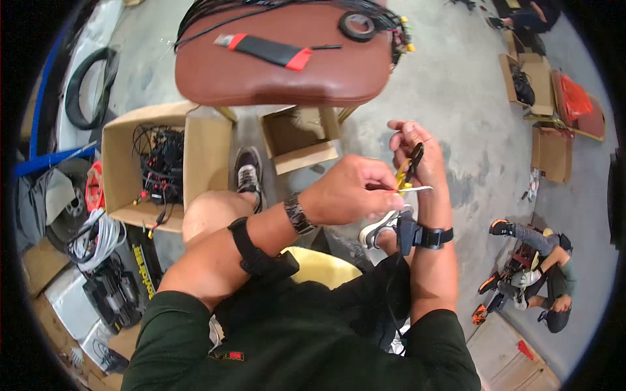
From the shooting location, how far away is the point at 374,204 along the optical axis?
0.716 feet

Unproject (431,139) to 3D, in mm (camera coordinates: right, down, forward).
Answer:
(188, -99, 282)

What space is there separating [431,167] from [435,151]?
0.102 ft

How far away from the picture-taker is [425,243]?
30.7cm

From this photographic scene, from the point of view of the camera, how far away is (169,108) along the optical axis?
1.467 ft

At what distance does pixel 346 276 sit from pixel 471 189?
862mm

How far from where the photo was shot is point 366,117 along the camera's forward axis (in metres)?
0.732

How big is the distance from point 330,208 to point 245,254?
4.69 inches

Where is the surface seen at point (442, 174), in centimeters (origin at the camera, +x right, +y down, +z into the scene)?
(20.2, -4.0, 27.8)

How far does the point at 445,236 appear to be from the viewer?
0.947ft

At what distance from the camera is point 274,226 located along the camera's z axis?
227 millimetres

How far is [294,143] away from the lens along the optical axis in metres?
0.674

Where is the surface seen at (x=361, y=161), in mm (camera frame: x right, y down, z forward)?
(50, -42, 222)

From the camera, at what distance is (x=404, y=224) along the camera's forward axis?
1.041ft

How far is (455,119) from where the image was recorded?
75.1 cm
